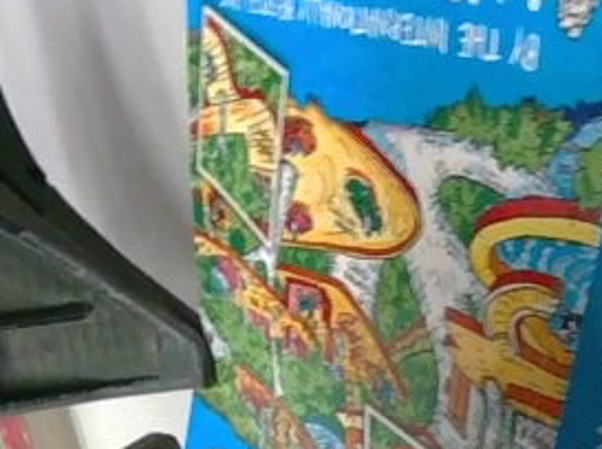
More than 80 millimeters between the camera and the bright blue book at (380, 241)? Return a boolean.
true
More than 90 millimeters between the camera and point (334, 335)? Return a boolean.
true
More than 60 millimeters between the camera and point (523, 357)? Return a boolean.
true
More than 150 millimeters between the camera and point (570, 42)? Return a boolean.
false
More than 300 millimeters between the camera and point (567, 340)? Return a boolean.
false
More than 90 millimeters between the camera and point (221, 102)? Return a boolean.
true
